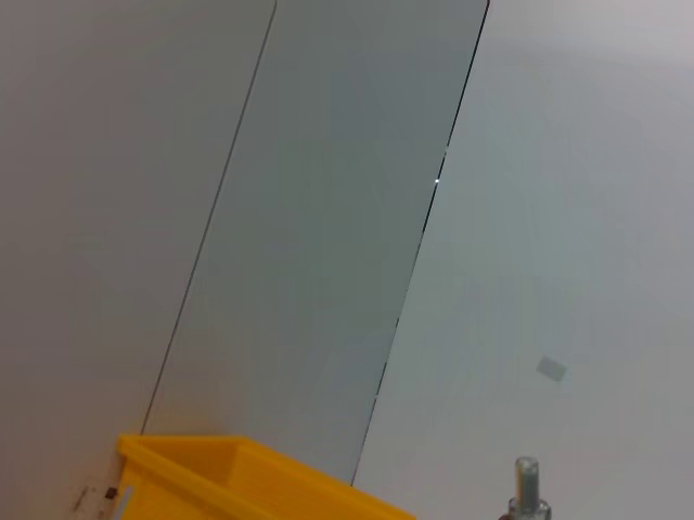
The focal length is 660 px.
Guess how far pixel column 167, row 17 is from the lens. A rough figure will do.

44cm

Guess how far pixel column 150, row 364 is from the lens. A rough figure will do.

49cm

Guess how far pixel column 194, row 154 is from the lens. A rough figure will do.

49cm

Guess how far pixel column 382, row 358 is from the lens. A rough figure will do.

84cm

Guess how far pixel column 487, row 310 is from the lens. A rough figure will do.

81cm

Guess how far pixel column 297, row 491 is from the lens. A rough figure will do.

54cm

